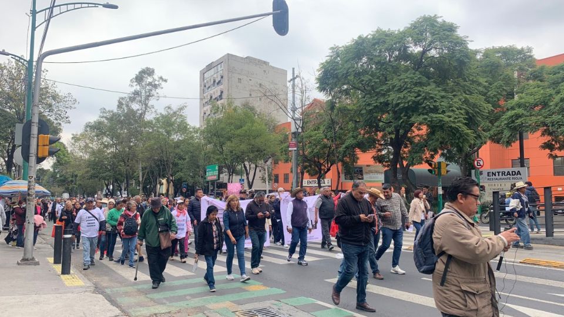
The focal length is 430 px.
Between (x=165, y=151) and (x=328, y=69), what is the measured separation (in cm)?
2329

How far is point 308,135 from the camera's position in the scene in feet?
121

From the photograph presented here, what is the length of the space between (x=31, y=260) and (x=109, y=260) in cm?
186

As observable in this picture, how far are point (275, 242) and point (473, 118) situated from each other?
14.7m

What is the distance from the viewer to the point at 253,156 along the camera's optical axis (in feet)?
127

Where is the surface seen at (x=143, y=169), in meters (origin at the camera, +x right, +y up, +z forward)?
(-17.44, -1.44, 54.19)

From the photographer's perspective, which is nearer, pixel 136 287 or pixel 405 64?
pixel 136 287

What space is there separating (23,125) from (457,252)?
11.1m

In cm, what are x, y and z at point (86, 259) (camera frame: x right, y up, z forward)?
(-472, -245, 1043)

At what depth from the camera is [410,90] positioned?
22922 millimetres

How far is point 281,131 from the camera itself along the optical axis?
163 feet

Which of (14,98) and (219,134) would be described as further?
(219,134)

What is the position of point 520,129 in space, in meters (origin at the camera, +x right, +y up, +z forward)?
(12.48, 1.52, 22.62)

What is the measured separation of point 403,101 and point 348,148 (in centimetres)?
848

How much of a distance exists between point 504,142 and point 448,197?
22776mm

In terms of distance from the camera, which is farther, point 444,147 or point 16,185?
point 444,147

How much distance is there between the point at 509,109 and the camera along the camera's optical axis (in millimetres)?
25062

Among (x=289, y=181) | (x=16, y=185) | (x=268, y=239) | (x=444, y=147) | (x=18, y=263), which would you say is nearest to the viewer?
(x=18, y=263)

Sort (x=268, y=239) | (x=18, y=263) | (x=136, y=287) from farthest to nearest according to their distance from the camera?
(x=268, y=239), (x=18, y=263), (x=136, y=287)

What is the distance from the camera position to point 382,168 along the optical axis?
36688mm

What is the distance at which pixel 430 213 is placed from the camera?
13.2 m

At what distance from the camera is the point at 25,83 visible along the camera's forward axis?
90.7 ft

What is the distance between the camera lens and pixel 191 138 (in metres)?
44.4
